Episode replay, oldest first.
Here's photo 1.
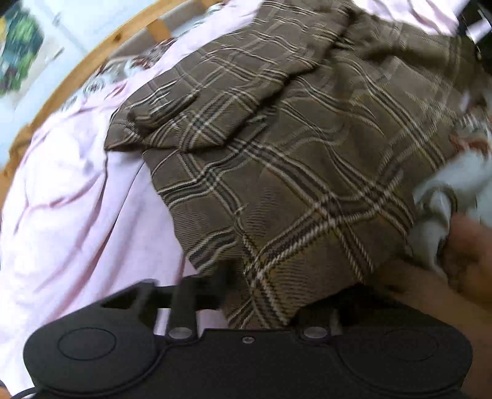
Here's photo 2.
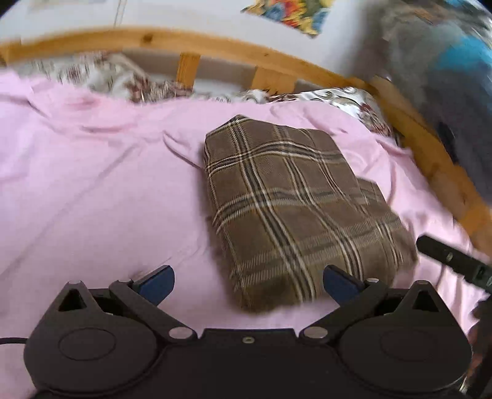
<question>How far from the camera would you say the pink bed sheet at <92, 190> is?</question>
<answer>Estimated at 219 mm.</answer>
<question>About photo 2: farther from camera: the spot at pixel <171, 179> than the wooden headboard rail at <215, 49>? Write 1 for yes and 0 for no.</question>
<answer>0</answer>
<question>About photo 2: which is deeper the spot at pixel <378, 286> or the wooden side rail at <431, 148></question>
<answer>Probably the wooden side rail at <431, 148>.</answer>
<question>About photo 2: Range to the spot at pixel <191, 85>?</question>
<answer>The depth is 487 mm.</answer>
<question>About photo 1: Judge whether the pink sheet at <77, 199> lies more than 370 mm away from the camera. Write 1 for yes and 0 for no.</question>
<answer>0</answer>
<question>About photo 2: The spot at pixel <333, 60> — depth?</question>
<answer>Its depth is about 585 mm.</answer>
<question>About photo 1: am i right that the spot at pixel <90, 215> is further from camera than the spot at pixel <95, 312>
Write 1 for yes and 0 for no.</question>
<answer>1</answer>
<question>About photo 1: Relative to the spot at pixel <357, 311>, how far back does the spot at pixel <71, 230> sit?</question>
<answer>138 mm farther.</answer>
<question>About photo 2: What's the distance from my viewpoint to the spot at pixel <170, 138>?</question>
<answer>I'd estimate 324 mm.</answer>
